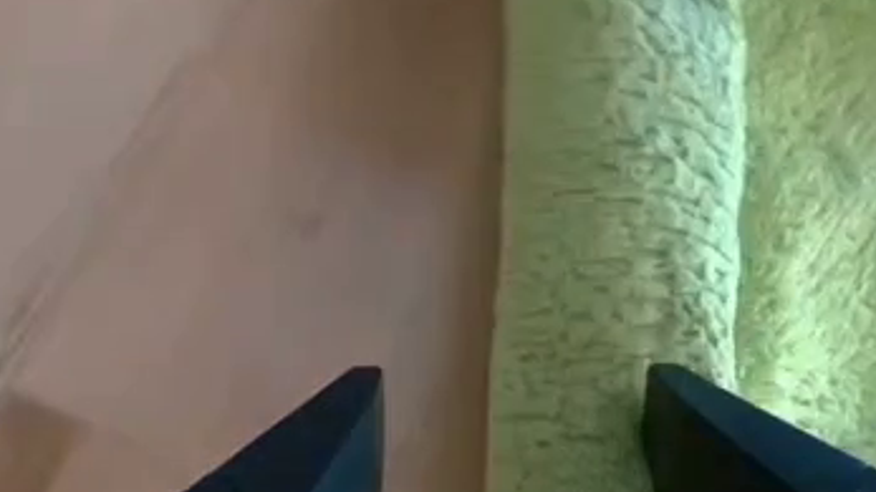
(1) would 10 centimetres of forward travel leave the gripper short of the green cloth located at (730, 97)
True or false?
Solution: False
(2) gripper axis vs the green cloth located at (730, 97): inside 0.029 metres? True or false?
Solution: False
